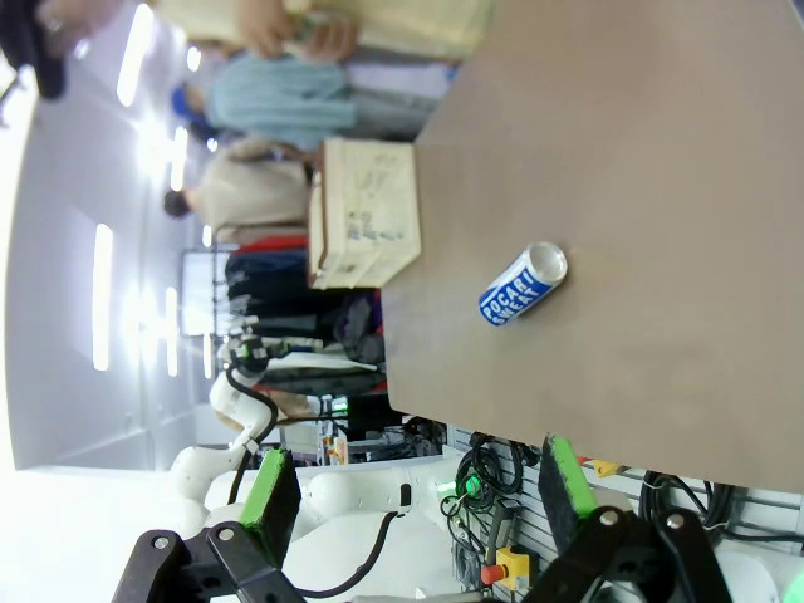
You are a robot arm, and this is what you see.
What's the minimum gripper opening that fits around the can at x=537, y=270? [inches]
I'd put it at 2.0 inches.

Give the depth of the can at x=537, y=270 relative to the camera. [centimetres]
That's 49.4 centimetres.

